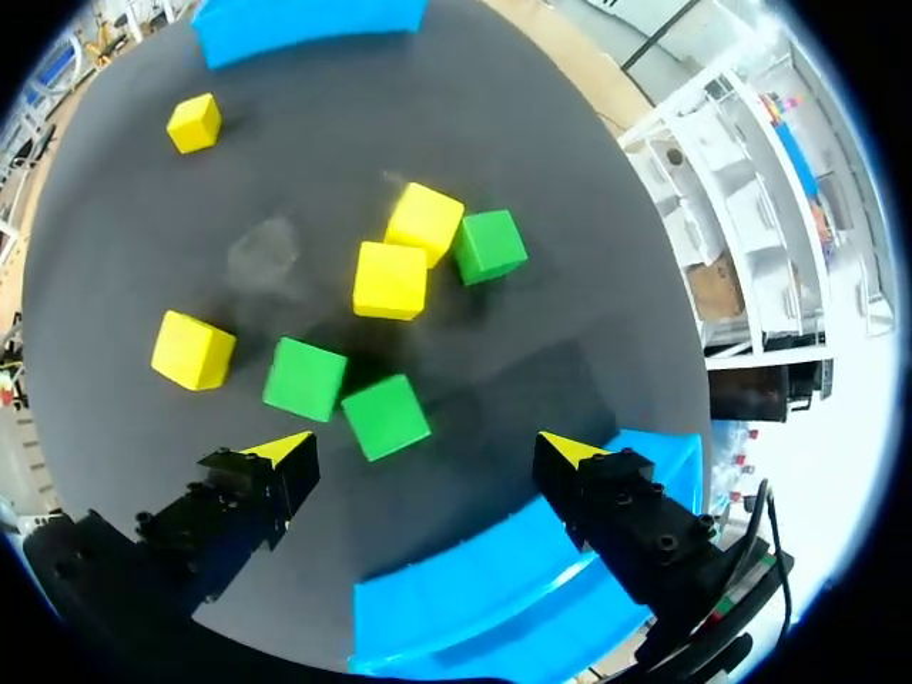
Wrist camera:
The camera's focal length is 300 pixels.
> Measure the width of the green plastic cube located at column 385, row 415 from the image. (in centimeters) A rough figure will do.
around 3 cm
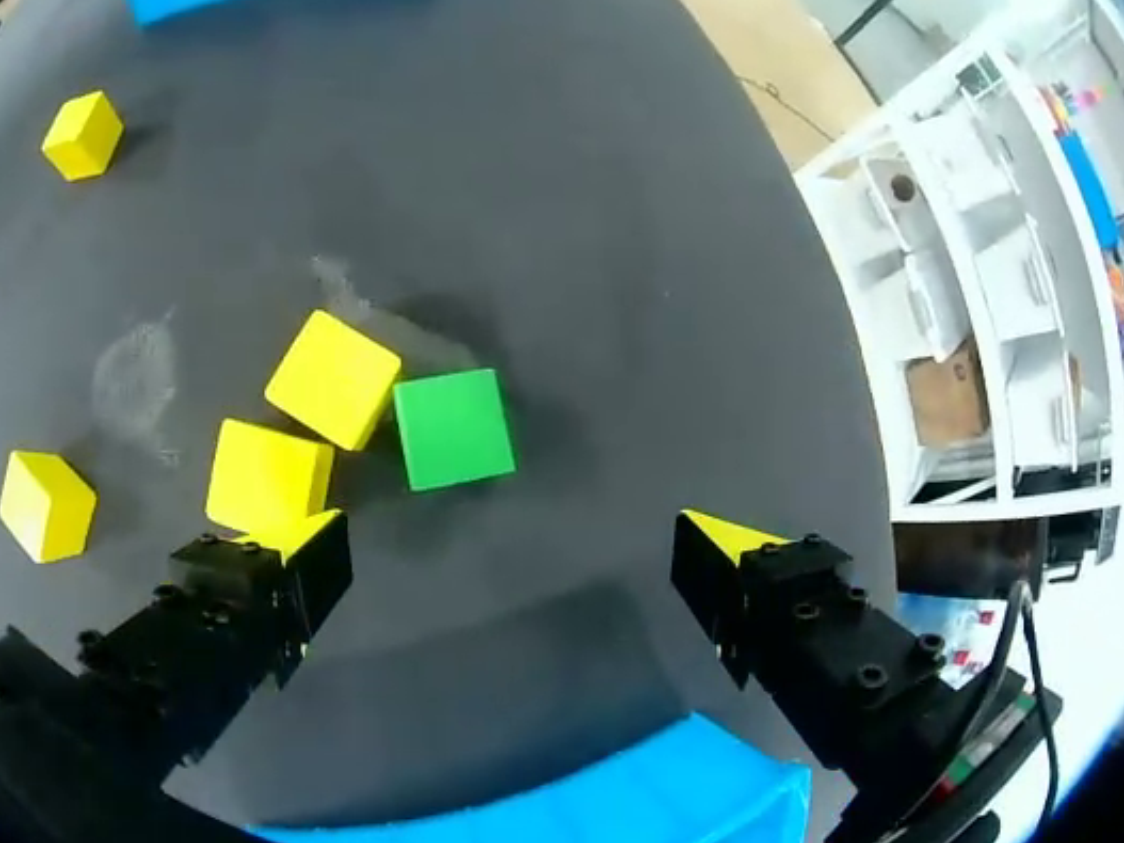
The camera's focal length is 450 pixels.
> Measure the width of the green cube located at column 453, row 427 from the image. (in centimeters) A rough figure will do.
around 3 cm
